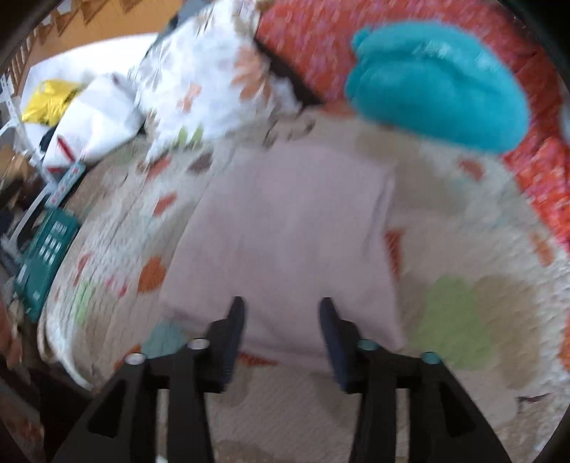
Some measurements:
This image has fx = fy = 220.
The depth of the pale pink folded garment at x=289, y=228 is 202 mm.
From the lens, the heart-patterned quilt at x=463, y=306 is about 143 mm away.
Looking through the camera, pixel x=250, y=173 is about 258 mm away.
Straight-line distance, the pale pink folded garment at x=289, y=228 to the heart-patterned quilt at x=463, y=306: 185 mm.
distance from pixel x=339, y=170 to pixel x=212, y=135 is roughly 354 mm
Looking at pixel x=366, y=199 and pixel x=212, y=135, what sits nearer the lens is pixel x=366, y=199.
